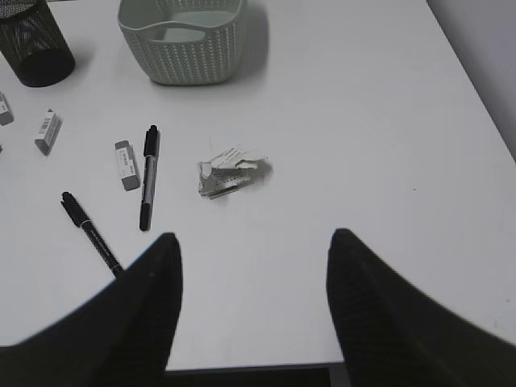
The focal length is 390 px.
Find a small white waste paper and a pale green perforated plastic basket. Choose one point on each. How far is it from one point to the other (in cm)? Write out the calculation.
Small white waste paper: pixel (226, 172), depth ~ 40.9 cm
Pale green perforated plastic basket: pixel (185, 42), depth ~ 44.9 cm
Gap across the image ~ 15.6 cm
Depth gap = 44.9 - 40.9 = 4.0 cm
Distance = sqrt(gap across the image**2 + depth gap**2) = sqrt(15.6**2 + 4.0**2) = 16.1 cm
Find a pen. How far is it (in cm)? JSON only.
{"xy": [153, 135], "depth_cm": 45.6}
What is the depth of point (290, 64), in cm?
53.3
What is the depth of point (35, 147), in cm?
46.3
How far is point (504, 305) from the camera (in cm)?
32.6
